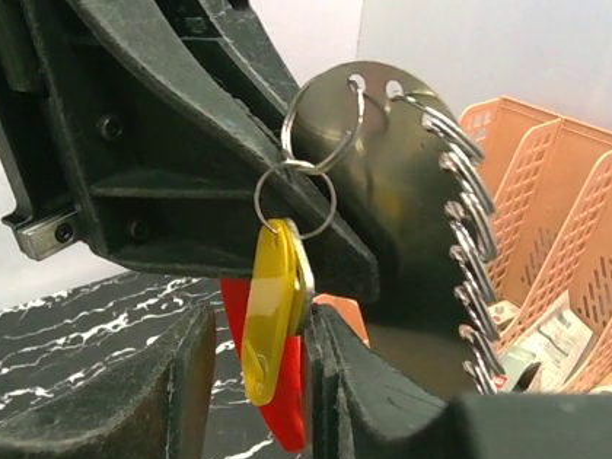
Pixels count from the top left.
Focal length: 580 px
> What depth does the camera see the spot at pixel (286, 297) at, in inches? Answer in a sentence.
The camera is 5.1 in from the spot at pixel (286, 297).
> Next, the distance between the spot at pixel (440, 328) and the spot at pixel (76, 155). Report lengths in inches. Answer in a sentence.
It's about 4.0 in.
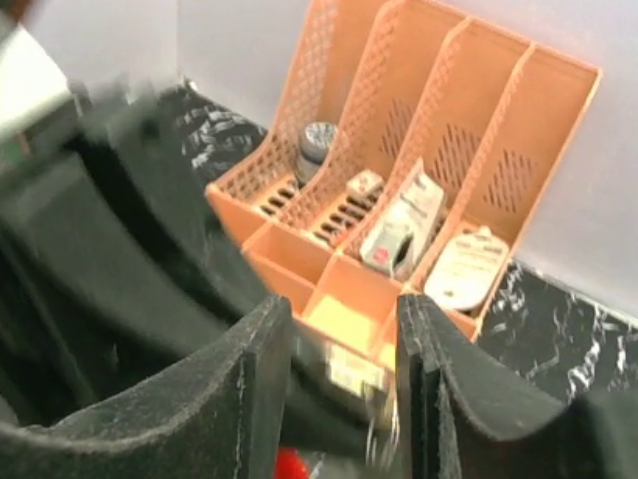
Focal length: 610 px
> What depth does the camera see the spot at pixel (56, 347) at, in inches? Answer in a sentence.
The camera is 6.7 in from the spot at pixel (56, 347).
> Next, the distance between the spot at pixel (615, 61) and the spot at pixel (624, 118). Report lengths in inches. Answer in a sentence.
It's about 2.7 in.
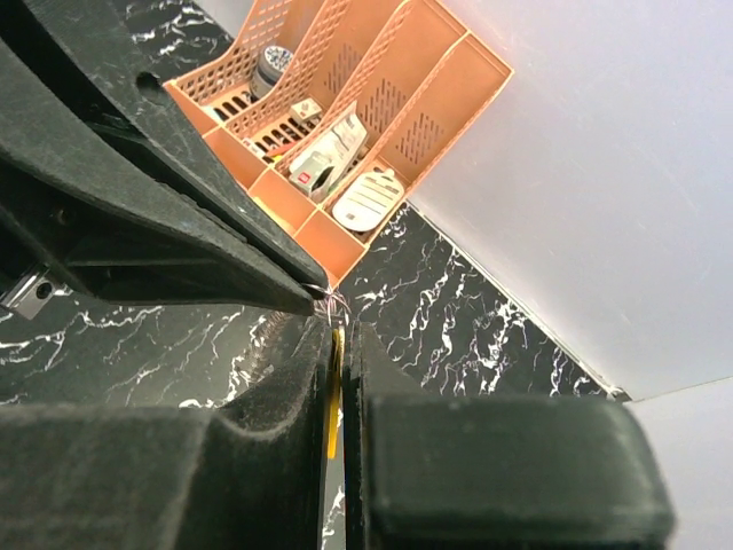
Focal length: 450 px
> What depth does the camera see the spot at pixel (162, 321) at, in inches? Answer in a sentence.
The camera is 20.1 in from the spot at pixel (162, 321).
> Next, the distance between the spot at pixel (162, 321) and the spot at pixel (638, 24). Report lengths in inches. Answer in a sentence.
It's about 25.9 in.
